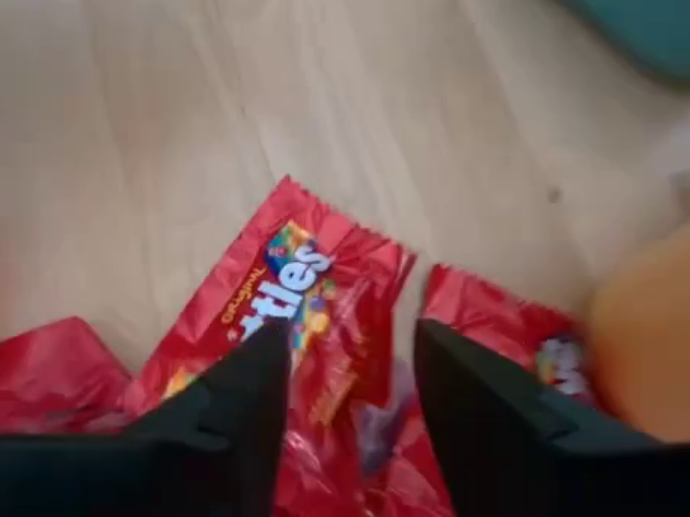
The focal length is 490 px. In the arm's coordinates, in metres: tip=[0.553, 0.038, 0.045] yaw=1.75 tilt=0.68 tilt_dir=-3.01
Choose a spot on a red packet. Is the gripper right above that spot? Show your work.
Red packet: at (311, 270)
Where the gripper would land: (341, 348)
Offset right in the image ≈ -0.009 m
Offset up in the image ≈ 0.024 m
Image right, in the arm's axes = (cos(yaw), sin(yaw)) = (cos(1.75), sin(1.75)) = (-0.178, 0.984)
Image up, in the arm's axes = (-sin(yaw), cos(yaw)) = (-0.984, -0.178)
Move = offset right × image right + offset up × image up = -0.009 × (-0.178, 0.984) + 0.024 × (-0.984, -0.178) = (-0.022, -0.013) m
Goal = tip + move = (0.553, 0.038) + (-0.022, -0.013) = (0.531, 0.025) m
Distance to move = √((-0.022)² + (-0.013)²) = 0.026 m
Lined up (within 0.02 m)? 0.026 ≥ 0.02, so no
